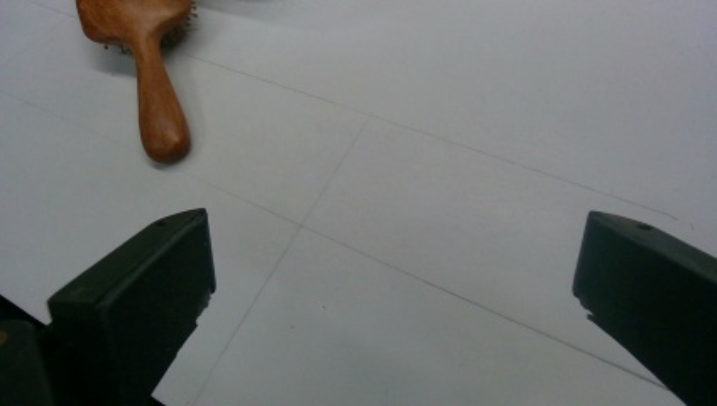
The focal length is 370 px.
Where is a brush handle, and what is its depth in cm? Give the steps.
Location: (163, 122)
Opposite edges: (140, 105), (176, 96)
Span in pixels = √((176 - 140)² + (105 - 96)²) = 37 px
Physical span ≈ 2.3 cm
Depth = focal length · physical span / span in pixels = 370 · 2.3 / 37 = 23.0 cm
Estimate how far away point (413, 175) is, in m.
0.23
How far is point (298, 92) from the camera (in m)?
0.27
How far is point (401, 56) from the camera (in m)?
0.28
